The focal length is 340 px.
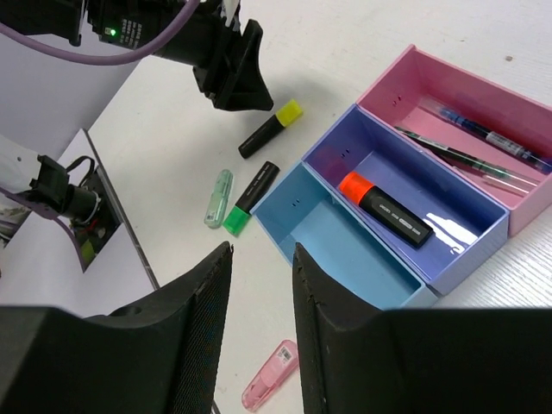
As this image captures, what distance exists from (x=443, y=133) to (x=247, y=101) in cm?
22.6

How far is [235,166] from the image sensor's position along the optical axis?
49.4 centimetres

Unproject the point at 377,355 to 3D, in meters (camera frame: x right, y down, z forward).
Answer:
(0.011, 0.016, 0.038)

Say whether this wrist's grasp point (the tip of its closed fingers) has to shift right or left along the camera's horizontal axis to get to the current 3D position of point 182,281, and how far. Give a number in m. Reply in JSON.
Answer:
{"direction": "left", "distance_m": 0.021}

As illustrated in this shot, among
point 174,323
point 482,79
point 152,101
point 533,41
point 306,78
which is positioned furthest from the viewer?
point 152,101

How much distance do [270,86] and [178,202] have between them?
0.230 meters

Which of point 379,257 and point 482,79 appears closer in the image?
point 482,79

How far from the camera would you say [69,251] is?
0.674 metres

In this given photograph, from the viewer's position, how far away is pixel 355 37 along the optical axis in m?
0.452

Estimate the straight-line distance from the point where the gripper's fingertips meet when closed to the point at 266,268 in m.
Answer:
0.261

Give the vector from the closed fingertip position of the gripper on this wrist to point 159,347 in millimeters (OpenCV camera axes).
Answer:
(-13, 6, -93)

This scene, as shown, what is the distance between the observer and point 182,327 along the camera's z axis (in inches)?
2.75

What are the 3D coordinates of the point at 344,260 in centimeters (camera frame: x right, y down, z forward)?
(7.1, 5.0, 35.2)

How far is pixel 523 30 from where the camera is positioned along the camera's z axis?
33.4cm

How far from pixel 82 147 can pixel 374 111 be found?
73.1 cm

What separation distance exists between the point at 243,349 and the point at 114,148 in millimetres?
543

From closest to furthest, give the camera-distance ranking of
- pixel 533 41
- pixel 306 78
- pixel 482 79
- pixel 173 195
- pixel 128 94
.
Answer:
1. pixel 482 79
2. pixel 533 41
3. pixel 306 78
4. pixel 173 195
5. pixel 128 94

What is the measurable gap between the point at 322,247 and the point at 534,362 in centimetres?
34.3

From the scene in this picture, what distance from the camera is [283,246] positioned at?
33.4 centimetres

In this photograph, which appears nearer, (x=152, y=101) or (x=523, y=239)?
(x=523, y=239)

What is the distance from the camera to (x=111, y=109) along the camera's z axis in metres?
0.799

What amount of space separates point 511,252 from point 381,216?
0.364 feet

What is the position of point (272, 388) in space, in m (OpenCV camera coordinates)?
(-0.003, 0.180, 0.343)

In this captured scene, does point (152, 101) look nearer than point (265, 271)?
No

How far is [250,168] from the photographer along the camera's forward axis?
0.476 meters

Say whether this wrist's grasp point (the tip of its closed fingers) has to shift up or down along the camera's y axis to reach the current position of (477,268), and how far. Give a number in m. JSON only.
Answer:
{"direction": "down", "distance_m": 0.032}

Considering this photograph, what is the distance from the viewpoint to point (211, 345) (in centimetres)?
10.0
